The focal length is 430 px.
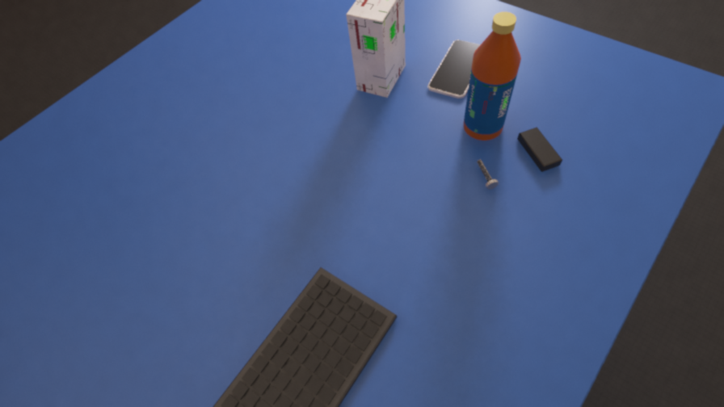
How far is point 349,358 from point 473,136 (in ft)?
1.362

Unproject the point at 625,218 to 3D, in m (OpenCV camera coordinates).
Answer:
(0.384, 0.022, 0.635)

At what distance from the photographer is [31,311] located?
0.649 meters

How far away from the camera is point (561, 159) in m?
0.679

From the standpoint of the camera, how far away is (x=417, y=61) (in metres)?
0.853

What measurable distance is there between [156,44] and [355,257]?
27.52 inches

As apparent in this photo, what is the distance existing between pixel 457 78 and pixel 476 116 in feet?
0.471

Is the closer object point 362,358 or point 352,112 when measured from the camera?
point 362,358

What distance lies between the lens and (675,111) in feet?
2.389

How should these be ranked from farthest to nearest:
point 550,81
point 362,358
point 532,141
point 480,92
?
point 550,81 > point 532,141 > point 480,92 > point 362,358

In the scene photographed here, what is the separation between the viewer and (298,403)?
1.747 feet

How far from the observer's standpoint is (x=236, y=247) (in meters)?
0.673

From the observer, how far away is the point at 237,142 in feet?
2.583

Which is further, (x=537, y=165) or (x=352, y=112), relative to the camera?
(x=352, y=112)

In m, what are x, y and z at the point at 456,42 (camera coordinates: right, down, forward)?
(0.186, -0.319, 0.860)

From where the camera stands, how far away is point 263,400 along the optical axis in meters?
0.535

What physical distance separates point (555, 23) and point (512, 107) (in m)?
0.253

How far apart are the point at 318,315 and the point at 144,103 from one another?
23.05 inches

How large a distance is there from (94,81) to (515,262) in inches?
35.65

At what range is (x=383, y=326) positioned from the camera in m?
0.572

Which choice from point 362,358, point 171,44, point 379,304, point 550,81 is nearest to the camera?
point 362,358

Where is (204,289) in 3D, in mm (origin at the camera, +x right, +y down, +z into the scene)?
(-233, 127, 641)
